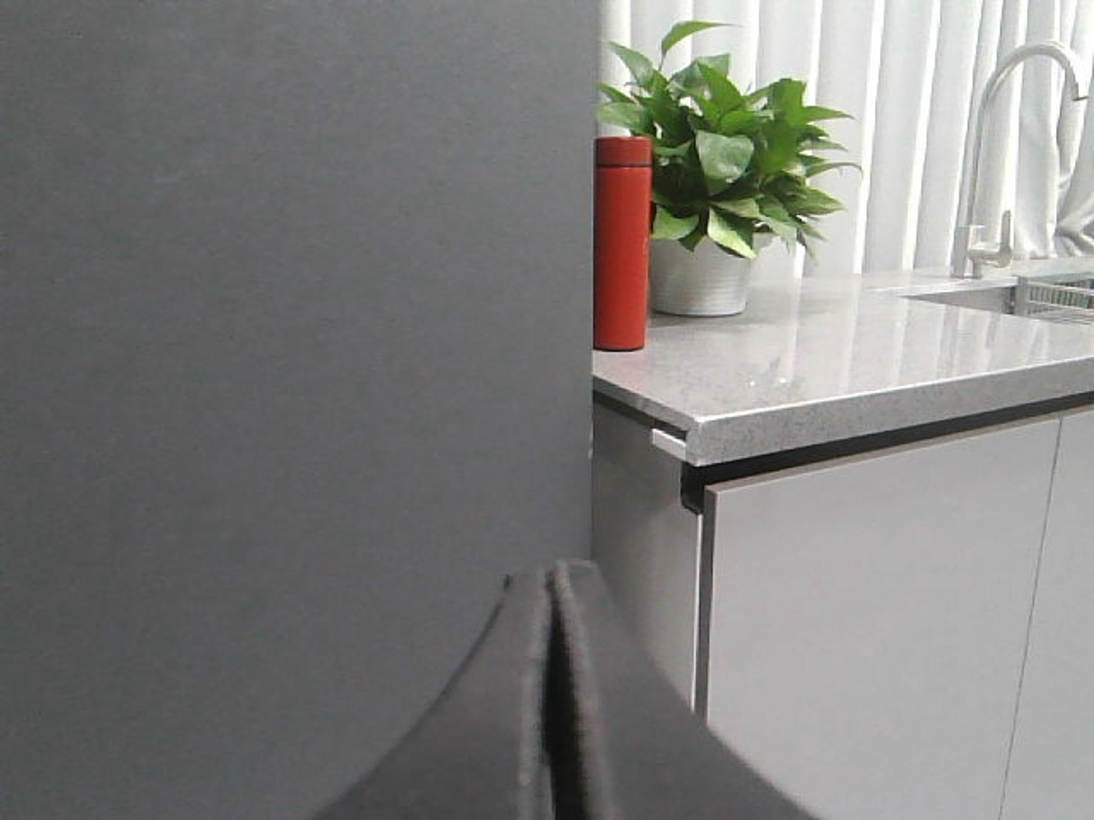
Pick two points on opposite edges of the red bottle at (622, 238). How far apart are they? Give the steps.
Actual size ≈ 21.9 cm
Opposite edges: (621, 349), (624, 137)
Apparent size = √((624 − 621)² + (349 − 137)²) = 212 px
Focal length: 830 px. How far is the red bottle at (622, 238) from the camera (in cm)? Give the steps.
Distance = focal length × actual size ÷ apparent size = 830 × 21.9 ÷ 212 = 85.7 cm
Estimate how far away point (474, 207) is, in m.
0.55
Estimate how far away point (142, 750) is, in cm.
51.4
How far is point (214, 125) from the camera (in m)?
0.45
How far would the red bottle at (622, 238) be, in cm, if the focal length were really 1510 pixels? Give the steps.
Distance = focal length × actual size ÷ apparent size = 1510 × 21.9 ÷ 212 = 156.0 cm
